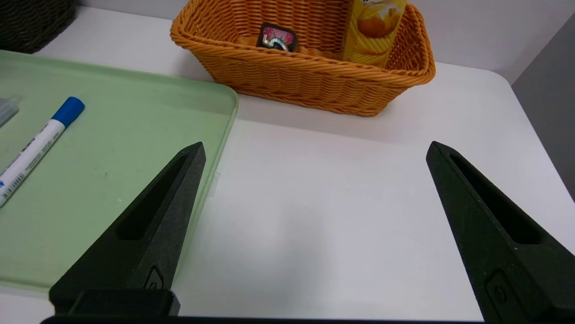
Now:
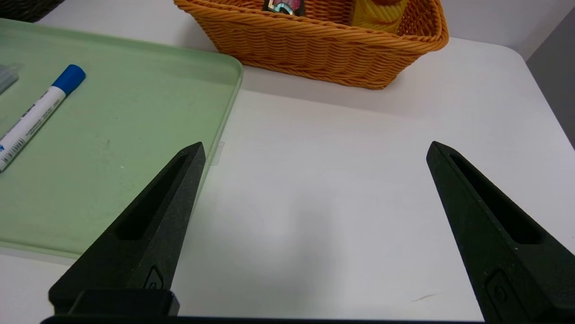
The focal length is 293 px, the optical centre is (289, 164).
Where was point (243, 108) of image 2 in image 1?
[239, 137]
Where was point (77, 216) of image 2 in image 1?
[75, 251]
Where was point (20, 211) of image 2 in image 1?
[19, 248]
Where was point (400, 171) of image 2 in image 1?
[391, 200]
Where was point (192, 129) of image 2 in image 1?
hidden
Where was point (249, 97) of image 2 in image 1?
[244, 126]
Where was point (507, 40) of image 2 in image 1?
[494, 65]
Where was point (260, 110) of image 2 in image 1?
[255, 140]
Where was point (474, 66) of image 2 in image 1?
[462, 92]
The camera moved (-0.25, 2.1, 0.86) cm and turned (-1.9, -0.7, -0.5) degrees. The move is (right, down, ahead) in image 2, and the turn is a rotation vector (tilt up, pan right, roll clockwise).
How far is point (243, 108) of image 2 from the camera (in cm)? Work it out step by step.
Match in image 1: (239, 137)
Lens distortion: small
Without the rotation = (239, 137) rotated by (1.9, 0.7, 0.5) degrees = (243, 127)
Parallax in y = 127 − 108 = 19 px
Pixels from centre = 127 − 164 = -37 px
Depth = (focal length × move down − pixels from centre × move ahead) / parallax = (293 × 2.1 − (-37) × 0.86) / 19 = (615.3 − (-31.82)) / 19 = 647.12 / 19 = 34.1 cm
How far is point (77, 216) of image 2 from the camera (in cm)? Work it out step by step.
Match in image 1: (75, 251)
Lens distortion: small
Without the rotation = (75, 251) rotated by (1.9, 0.7, 0.5) degrees = (82, 238)
Parallax in y = 238 − 216 = 22 px
Pixels from centre = 238 − 164 = 74 px
Depth = (focal length × move down − pixels from centre × move ahead) / parallax = (293 × 2.1 − 74 × 0.86) / 22 = (615.3 − 63.64) / 22 = 551.66 / 22 = 25.1 cm
